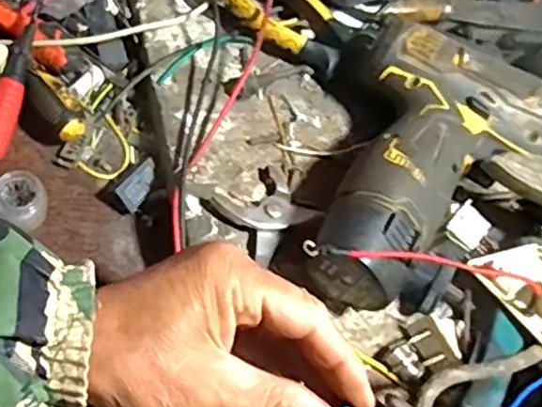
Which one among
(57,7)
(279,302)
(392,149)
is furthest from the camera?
(57,7)

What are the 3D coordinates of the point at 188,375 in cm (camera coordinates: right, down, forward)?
(-3.5, 7.0, 27.2)

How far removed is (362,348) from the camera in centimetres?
38.0

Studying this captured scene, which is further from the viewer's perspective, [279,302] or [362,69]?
[362,69]

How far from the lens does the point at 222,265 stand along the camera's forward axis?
287 millimetres

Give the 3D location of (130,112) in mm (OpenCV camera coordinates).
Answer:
(-100, -65, 452)

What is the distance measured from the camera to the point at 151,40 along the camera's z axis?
0.46 metres

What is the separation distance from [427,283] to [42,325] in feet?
0.71

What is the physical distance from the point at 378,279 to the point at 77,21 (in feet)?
0.93

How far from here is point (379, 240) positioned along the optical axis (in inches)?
13.95

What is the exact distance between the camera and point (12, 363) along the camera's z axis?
0.25 m

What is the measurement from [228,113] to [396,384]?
0.620 feet

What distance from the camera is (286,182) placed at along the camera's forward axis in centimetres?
42.1

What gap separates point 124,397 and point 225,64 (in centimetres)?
27.1

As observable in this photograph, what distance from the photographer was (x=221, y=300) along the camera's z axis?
0.932 feet

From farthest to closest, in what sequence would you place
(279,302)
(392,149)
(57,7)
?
1. (57,7)
2. (392,149)
3. (279,302)

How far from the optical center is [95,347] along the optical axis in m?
0.27

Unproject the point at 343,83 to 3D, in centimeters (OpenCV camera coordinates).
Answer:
(4.6, -8.5, 47.8)

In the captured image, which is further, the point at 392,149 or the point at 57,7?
the point at 57,7

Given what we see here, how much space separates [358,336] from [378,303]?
28mm

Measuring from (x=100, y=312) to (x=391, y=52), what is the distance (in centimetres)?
25.8

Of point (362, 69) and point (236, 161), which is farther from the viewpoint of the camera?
point (362, 69)

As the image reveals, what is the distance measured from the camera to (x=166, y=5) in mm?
490
